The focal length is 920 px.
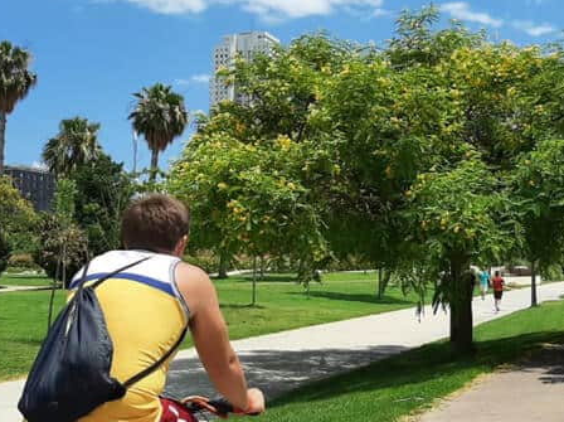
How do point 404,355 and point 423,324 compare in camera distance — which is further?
point 423,324

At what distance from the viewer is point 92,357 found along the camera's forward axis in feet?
8.99

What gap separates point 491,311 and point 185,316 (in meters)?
34.6

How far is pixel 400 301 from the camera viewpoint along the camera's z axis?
44.8m

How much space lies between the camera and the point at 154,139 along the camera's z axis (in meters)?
60.6

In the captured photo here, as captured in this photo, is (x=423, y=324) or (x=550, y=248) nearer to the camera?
(x=550, y=248)

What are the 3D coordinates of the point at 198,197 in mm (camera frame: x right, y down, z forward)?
(-1337, -225, 14969)

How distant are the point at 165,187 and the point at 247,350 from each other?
5686 millimetres

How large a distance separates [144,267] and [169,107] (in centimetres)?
5771

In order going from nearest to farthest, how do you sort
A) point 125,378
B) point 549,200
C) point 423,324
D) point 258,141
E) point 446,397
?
point 125,378, point 446,397, point 549,200, point 258,141, point 423,324

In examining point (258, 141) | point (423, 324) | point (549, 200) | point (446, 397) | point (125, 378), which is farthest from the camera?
point (423, 324)

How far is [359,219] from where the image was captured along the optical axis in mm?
15634

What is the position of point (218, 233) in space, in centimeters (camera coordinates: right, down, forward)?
(-104, 37, 1536)

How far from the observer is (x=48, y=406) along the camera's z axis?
9.05 ft

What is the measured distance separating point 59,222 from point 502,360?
13384mm

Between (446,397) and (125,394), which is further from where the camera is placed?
(446,397)

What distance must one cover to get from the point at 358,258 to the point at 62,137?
58.0 meters

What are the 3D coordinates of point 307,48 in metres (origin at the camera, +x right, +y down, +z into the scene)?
(0.50, -3.14, 17.80)

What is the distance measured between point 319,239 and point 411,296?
3618 centimetres

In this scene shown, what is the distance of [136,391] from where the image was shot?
284 cm

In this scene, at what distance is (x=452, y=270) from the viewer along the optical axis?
16.1 metres

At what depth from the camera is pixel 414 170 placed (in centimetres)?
1457

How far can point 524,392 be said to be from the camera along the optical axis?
11.7 meters
